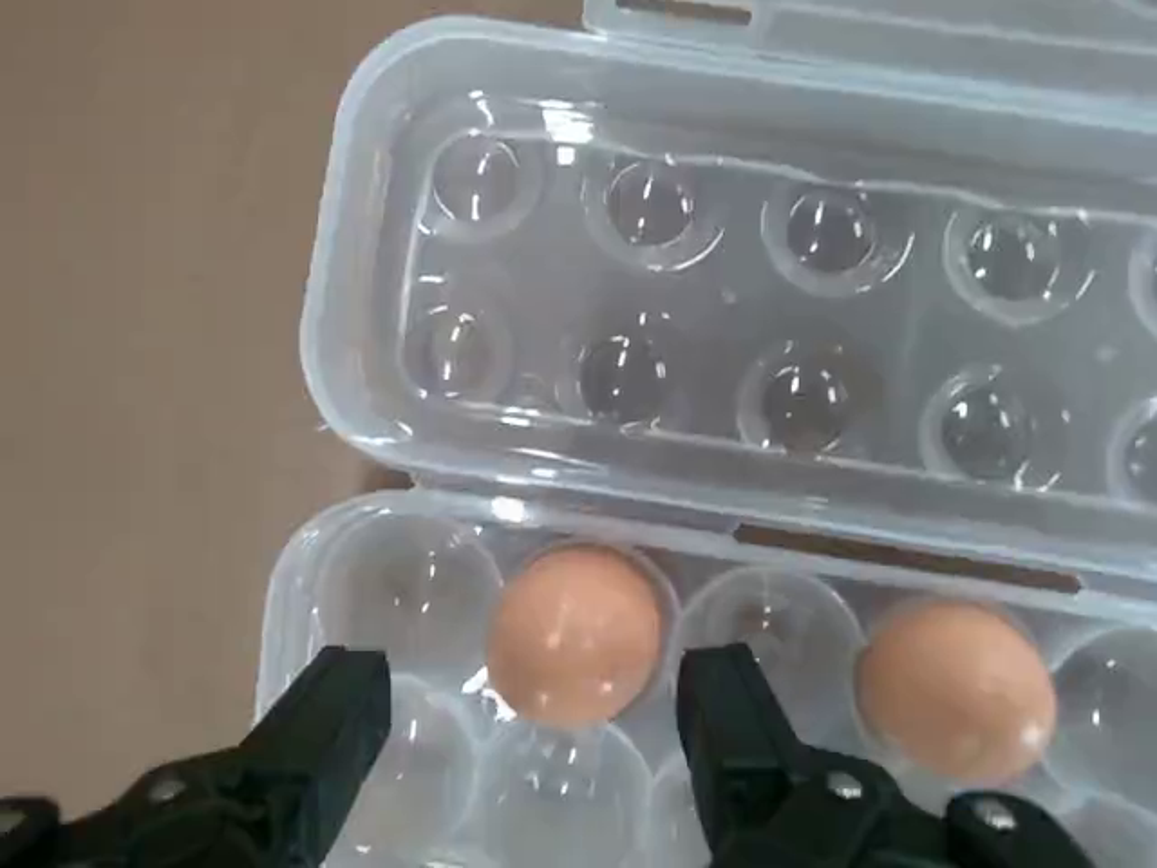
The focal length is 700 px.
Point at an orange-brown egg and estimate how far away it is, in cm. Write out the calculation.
Location: (577, 635)
Opposite edges: (557, 725), (601, 546)
Size in pixels = √((601 − 557)² + (725 − 546)²) = 184 px
Actual size ≈ 4.4 cm
Distance from the camera = focal length × actual size / size in pixels = 700 × 4.4 / 184 = 16.7 cm
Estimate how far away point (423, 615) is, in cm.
19.4
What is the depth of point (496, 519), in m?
0.176
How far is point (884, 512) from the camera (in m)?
0.176
